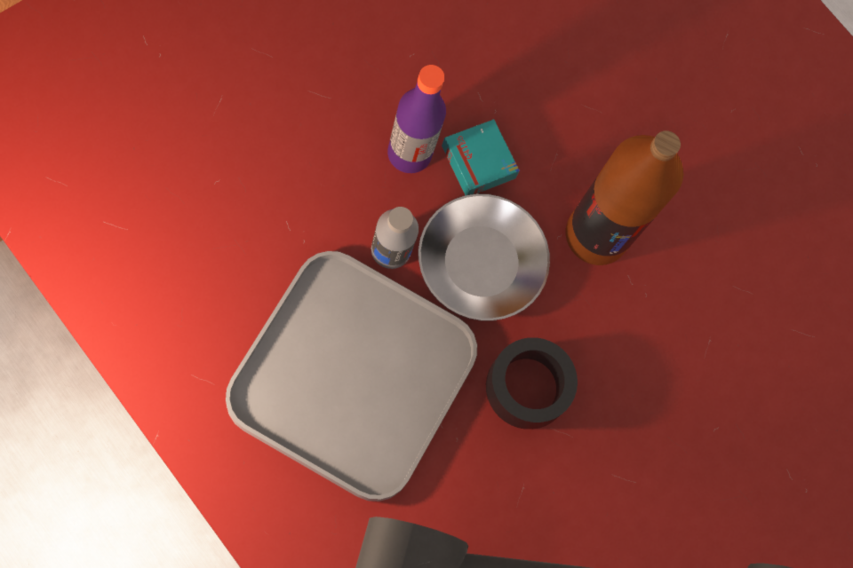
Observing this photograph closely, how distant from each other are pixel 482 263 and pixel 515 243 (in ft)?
0.173

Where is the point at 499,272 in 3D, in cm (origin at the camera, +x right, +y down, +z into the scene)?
(9.6, -1.5, 168.2)

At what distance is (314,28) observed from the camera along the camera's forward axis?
1756 millimetres

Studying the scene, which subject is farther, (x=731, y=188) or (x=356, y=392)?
(x=731, y=188)

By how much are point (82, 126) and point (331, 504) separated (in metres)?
0.592

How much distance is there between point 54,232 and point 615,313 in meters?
0.733

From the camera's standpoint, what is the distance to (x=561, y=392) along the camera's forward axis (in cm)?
161.0

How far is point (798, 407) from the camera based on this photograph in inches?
66.27

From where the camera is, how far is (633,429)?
1.646 m

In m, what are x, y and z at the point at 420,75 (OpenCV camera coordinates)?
(-0.007, -0.244, 1.499)

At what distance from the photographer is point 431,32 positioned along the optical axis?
5.829 ft

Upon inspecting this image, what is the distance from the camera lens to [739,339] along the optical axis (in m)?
1.701

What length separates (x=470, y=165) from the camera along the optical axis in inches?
66.67

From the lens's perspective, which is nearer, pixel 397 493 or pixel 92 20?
pixel 397 493

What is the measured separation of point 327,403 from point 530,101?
0.509 m

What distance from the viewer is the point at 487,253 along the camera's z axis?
168.8 cm
